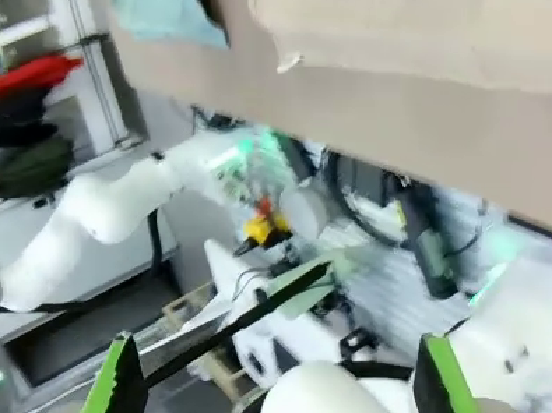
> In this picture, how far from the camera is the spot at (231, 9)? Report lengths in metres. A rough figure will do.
approximately 0.7 m
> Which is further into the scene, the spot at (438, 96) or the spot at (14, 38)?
the spot at (14, 38)
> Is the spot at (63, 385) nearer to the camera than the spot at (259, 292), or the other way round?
the spot at (259, 292)
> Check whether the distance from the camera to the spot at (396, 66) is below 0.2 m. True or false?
false
